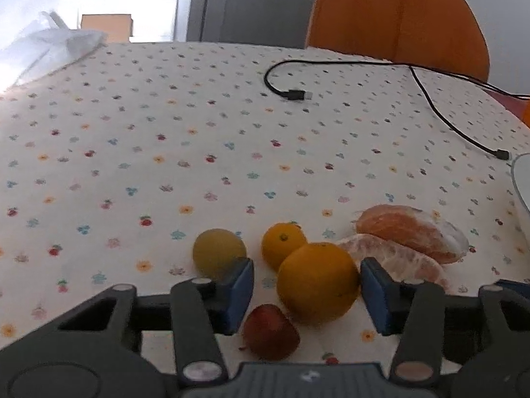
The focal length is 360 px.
is the orange at column 317, row 285 over 2.1 centimeters wide yes
nearer the camera? the yellow-green fruit at column 217, row 248 or the orange at column 317, row 285
Reply in plain English. Looking at the yellow-green fruit at column 217, row 248 and the orange at column 317, row 285, what sits nearer the lens is the orange.
Give me the direct distance from the yellow-green fruit at column 217, row 248 to the orange at column 317, row 285. Report lengths in cm. Reply in plain English. Measured point to point, the yellow-green fruit at column 217, row 248 and the orange at column 317, row 285 are 5.3 centimeters apart.
